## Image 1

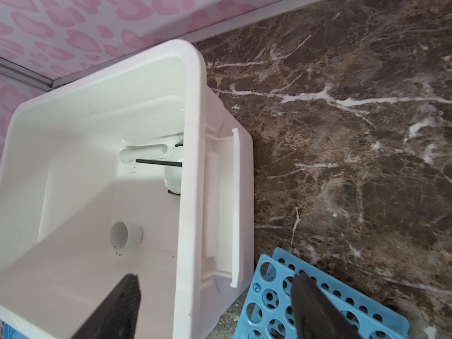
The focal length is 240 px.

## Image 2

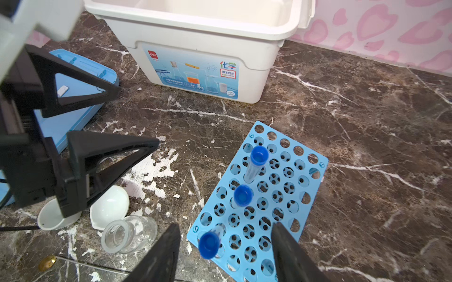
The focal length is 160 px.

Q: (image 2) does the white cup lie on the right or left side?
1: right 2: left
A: 2
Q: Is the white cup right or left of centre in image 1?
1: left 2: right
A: 1
